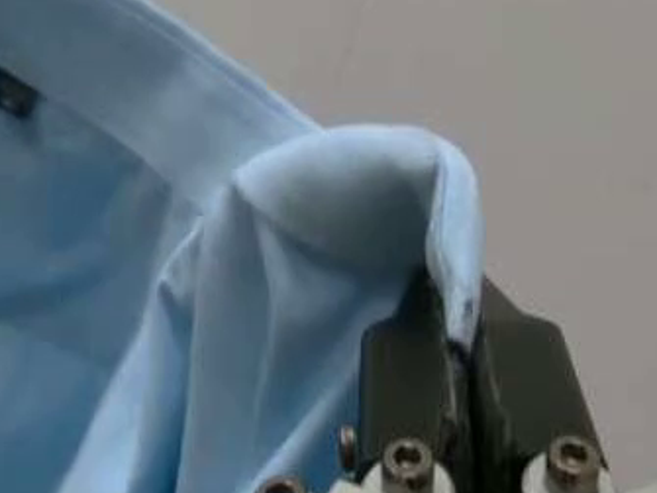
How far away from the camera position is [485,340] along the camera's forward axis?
10.9cm

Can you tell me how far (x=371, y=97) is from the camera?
566mm

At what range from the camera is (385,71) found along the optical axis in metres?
0.556

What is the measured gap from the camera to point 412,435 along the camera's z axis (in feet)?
0.304

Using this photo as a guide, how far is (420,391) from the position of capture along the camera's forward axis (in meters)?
0.099

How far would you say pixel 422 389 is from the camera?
0.328ft

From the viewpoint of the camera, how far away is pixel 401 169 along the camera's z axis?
0.429ft
